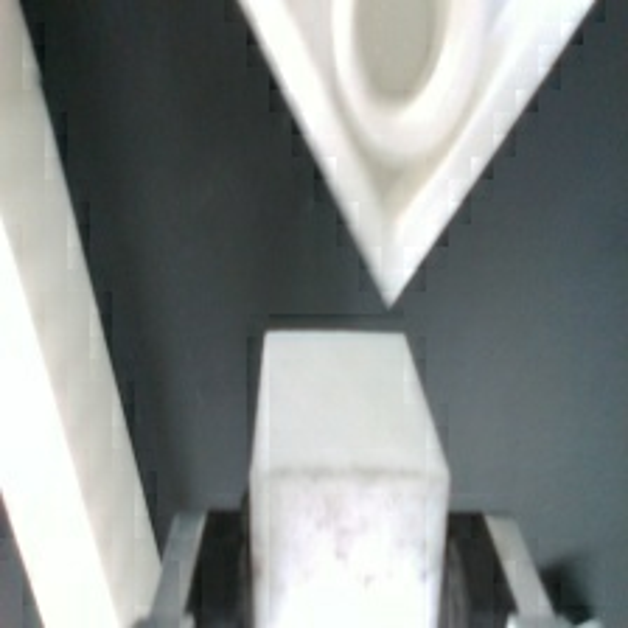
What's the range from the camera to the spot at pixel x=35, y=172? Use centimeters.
about 12.1 cm
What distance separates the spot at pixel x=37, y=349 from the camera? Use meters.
about 0.115 m
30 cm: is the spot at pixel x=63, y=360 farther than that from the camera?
no
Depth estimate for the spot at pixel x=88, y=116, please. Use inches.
about 5.2 in
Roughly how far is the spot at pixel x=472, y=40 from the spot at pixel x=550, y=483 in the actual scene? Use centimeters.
about 9.9 cm
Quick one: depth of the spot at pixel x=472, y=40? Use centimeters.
about 10.0 cm
